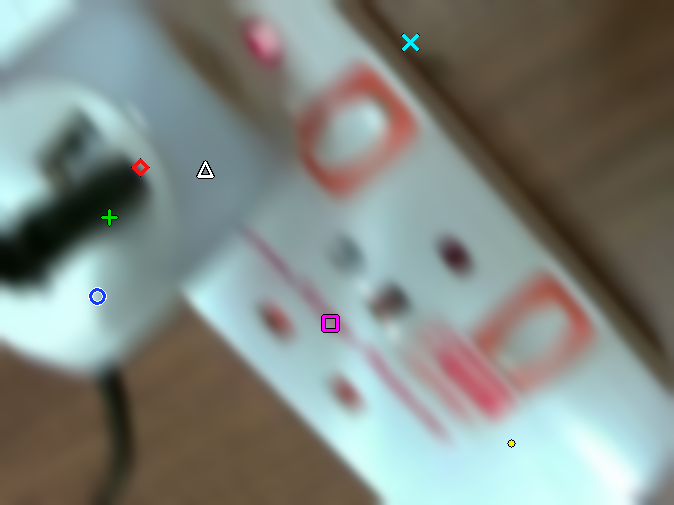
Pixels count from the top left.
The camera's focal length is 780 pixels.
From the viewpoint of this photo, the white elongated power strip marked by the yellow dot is 165 millimetres away.
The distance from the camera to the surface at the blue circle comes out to 132 millimetres.
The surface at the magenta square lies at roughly 162 millimetres from the camera.
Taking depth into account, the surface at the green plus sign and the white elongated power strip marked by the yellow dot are 98 millimetres apart.
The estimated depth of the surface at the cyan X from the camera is 160 millimetres.
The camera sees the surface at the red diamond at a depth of 118 millimetres.
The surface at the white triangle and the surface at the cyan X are 62 millimetres apart.
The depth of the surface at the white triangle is 118 millimetres.
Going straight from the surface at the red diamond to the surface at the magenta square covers 60 millimetres.
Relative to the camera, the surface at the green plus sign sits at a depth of 112 millimetres.
